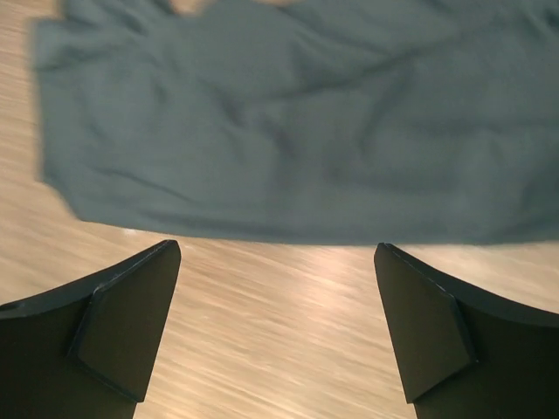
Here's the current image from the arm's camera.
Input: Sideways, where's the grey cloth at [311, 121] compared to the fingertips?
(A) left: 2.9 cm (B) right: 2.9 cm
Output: B
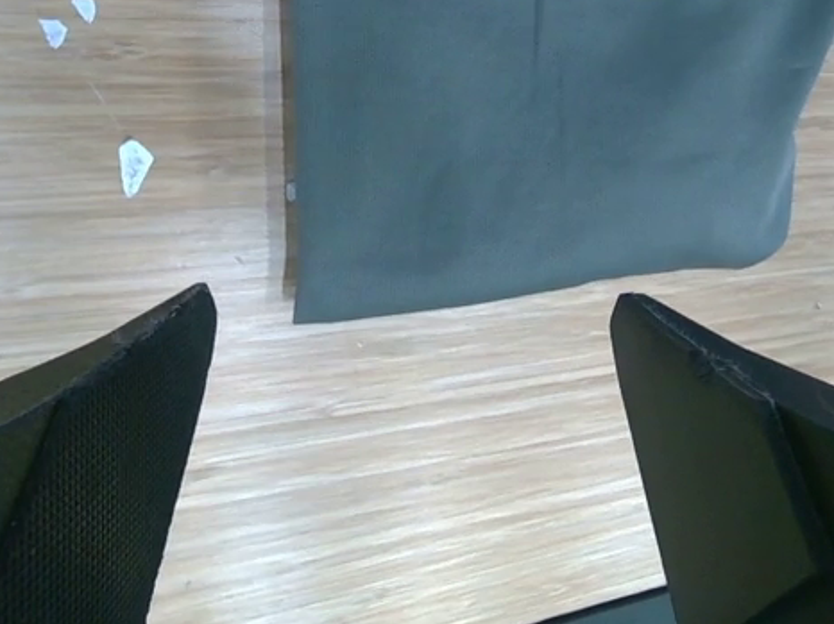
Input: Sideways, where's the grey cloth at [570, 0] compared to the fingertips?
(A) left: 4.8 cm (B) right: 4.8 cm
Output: B
